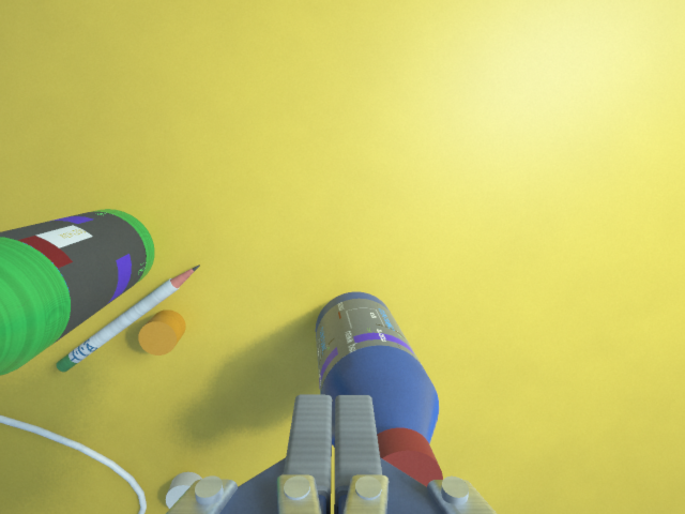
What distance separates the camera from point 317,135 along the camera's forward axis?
10.17 inches

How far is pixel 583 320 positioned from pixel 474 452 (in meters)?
0.135

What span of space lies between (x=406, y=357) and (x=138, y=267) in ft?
0.538

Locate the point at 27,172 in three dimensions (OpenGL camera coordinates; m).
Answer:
(-0.193, 0.052, -0.247)

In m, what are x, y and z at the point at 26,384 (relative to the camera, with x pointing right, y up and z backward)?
(-0.218, -0.088, -0.277)

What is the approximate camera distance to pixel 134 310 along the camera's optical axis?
26.4 cm

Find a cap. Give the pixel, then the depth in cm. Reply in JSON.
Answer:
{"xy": [180, 486], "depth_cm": 29.1}

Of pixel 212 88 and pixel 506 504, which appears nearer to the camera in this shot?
pixel 212 88

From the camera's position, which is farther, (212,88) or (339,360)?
(212,88)

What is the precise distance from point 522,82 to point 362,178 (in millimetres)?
122

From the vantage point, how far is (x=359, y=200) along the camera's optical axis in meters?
0.270

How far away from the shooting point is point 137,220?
25.8cm

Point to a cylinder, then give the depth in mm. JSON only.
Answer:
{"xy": [162, 332], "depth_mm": 256}

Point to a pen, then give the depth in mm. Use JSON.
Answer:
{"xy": [123, 321], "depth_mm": 264}

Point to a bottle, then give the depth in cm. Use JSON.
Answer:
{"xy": [64, 276], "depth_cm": 16.7}

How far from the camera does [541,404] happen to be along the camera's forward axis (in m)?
0.321

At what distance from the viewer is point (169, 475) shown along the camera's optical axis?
30.3 centimetres

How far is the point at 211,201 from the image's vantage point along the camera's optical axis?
26.1 centimetres

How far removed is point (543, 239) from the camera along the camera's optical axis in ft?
0.950

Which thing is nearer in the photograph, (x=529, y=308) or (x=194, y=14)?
(x=194, y=14)

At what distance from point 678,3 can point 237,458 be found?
17.25 inches
